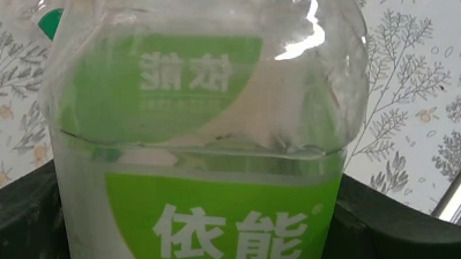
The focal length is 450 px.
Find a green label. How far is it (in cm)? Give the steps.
Location: (233, 249)
Edge pixels: (131, 250), (319, 256)
Size in pixels = √((319 − 131)² + (256 − 250)²) = 188 px
Physical size ≈ 3.4 cm
Distance = focal length × physical size / size in pixels = 450 × 3.4 / 188 = 8.1 cm
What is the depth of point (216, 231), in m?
0.075
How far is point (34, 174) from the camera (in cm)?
9.9
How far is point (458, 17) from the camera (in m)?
0.406
